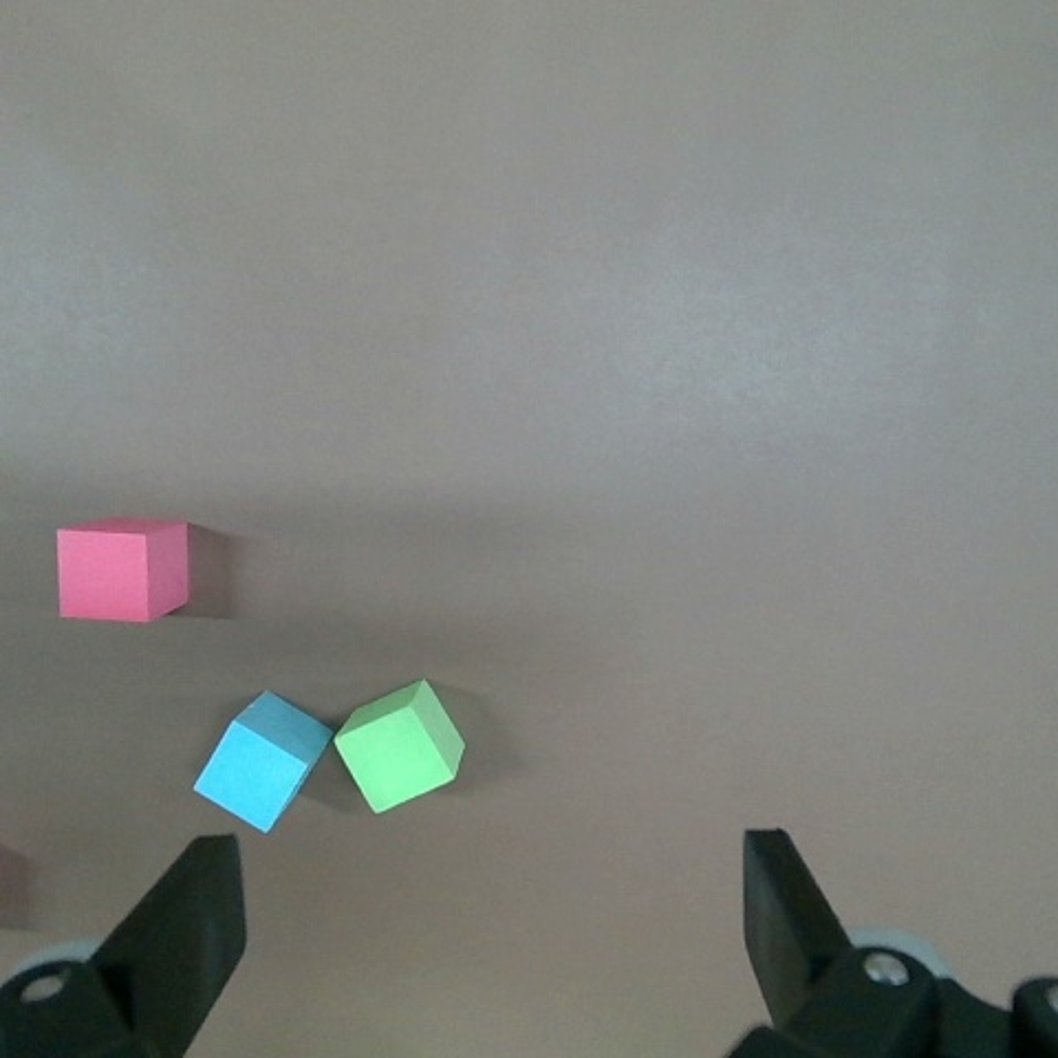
Is the width of the light blue block seen at (270,748) larger than 80 millimeters? Answer yes or no.
No.
is the green cube seen at (402,748) less than 30 millimeters across
Answer yes or no.
No.
